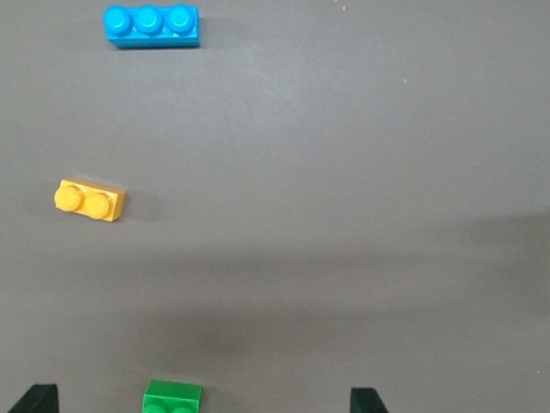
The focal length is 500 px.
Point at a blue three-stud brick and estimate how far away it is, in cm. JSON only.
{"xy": [154, 26], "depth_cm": 49.1}
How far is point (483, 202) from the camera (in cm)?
56.1
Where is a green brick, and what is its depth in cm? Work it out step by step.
Pixel: (173, 403)
Edge pixels: (143, 402), (200, 409)
Apparent size = √((200 - 143)² + (409 - 402)²) = 57 px
Real size ≈ 6.4 cm
Depth = focal length × real size / apparent size = 500 × 6.4 / 57 = 56.1 cm
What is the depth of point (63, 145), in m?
0.56
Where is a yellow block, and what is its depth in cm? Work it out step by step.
Pixel: (91, 200)
Edge pixels: (54, 192), (123, 207)
Apparent size = √((123 - 54)² + (207 - 192)²) = 71 px
Real size ≈ 7.2 cm
Depth = focal length × real size / apparent size = 500 × 7.2 / 71 = 50.7 cm
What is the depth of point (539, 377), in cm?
58.4
